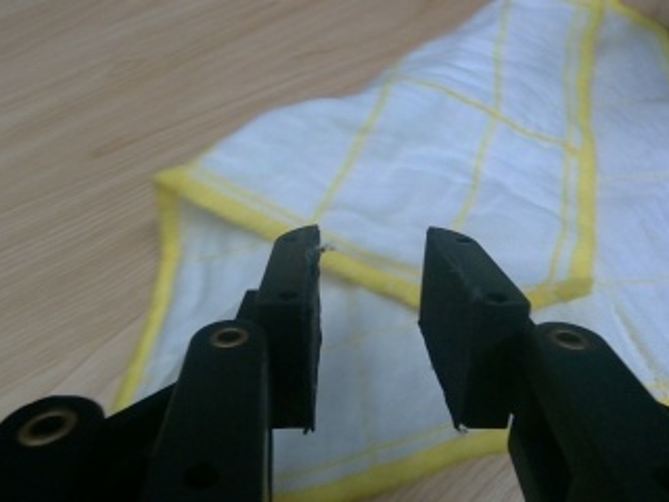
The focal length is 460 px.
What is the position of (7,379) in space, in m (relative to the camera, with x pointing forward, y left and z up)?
(0.154, 0.112, -0.044)

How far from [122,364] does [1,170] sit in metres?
0.13

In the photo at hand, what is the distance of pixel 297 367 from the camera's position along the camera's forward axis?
77 millimetres

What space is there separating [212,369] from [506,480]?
10.7 cm

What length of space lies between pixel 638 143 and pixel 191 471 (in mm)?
227

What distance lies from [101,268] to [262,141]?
8.2 cm

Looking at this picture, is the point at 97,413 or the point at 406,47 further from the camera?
the point at 406,47

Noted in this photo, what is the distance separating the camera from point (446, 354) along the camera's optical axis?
0.09 meters

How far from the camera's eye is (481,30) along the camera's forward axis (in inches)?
8.53

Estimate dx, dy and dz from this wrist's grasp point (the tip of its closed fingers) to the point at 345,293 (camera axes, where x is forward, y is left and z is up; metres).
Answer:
(0.053, 0.004, -0.008)

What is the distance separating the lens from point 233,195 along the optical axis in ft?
0.52

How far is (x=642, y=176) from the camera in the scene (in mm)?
192

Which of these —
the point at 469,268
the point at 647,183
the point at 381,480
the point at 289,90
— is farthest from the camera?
the point at 289,90

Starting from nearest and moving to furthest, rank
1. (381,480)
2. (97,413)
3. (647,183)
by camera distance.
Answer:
(97,413)
(381,480)
(647,183)

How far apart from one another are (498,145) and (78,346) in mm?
177

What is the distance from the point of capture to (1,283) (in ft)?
0.57

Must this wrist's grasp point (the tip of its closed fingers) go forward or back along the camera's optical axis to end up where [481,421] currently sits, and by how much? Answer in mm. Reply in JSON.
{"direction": "back", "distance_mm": 37}

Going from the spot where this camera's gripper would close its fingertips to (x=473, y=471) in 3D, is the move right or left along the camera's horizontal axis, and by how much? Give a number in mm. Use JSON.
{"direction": "right", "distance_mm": 32}

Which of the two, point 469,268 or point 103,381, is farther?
point 103,381

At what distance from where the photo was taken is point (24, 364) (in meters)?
0.16

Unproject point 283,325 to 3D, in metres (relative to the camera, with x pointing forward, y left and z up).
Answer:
(0.076, 0.009, -0.013)

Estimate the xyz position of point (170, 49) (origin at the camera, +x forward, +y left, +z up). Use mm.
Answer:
(259, 94, 116)

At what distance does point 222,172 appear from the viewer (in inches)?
6.30

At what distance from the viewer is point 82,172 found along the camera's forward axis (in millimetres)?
207

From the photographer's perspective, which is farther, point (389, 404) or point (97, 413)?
point (389, 404)

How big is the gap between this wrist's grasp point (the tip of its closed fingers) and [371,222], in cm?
5.0

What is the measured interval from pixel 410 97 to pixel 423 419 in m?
0.12
